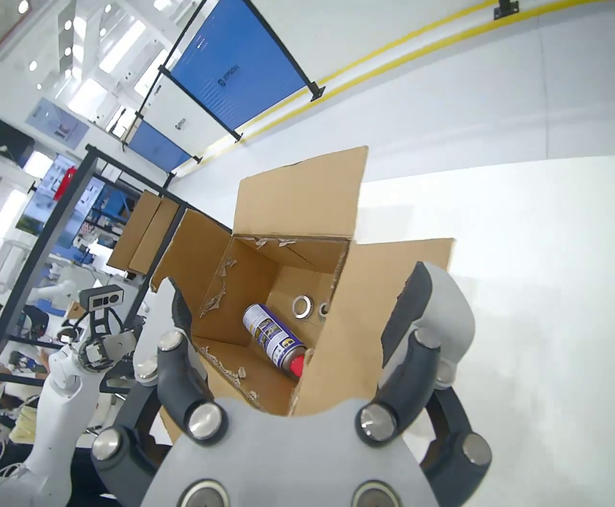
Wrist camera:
Find the distance between the black metal rack seen at (60, 216) and the camera.
[a] 6.3 in
[b] 25.2 in
[c] 12.6 in
=> b
Which is more close to camera, point (241, 306) or point (483, 427)?
[a] point (483, 427)
[b] point (241, 306)
=> a
When you look at this picture and think about how far things are from the camera, which would you say is nearer, point (291, 211) or point (404, 45)?
[a] point (291, 211)
[b] point (404, 45)
=> a
Is the gap between the camera and point (383, 54) smaller than 30 in?
[a] No
[b] Yes
=> a
how far is the black metal rack seen at (60, 216) from point (291, 211) in real life
[a] 29.3 in
[b] 114.9 in
[c] 72.9 in
[d] 46.2 in
=> a
what's the real distance point (404, 45) to point (241, 306)
[a] 56.0 in
[b] 89.3 in
[c] 227.2 in
[d] 142.5 in
=> b
How far away from the viewer does point (526, 49) sit?
[a] 25.3 in
[b] 42.1 in
[c] 116.2 in
[d] 69.9 in
=> b
